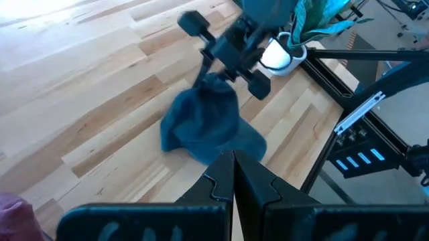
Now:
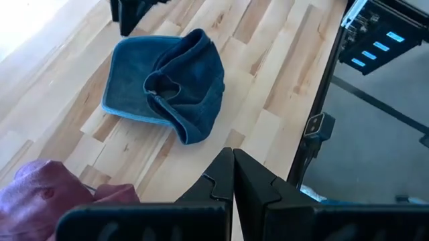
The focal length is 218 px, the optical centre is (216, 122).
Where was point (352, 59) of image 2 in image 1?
[337, 161]
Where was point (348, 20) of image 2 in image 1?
[341, 128]
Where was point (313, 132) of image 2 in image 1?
hidden
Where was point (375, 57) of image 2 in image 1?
[357, 165]
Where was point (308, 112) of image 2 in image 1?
hidden
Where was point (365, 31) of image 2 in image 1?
[353, 140]
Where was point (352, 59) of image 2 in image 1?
[337, 160]
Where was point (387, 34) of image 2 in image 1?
[371, 150]
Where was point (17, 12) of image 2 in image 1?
[54, 31]
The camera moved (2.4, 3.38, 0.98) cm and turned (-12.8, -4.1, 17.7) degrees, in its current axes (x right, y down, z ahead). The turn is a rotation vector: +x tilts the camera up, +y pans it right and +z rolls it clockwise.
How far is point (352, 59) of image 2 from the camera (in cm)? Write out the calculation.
Same point in image 1: (337, 161)
Lens distortion: small
Corrected for the turn = (337, 161) rotated by (12.8, 4.1, -17.7) degrees = (358, 70)
Parallax in y = 70 - 59 = 11 px
Pixels from centre = 70 - 122 = -52 px
Depth = (focal length · move down - pixels from centre · move ahead) / parallax = (218 · 3.38 - (-52) · 0.98) / 11 = (736.84 - (-50.96)) / 11 = 787.8 / 11 = 71.6 cm
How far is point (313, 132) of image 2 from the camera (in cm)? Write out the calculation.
Same point in image 1: hidden, so can't triangulate
Depth ≈ 39.6 cm
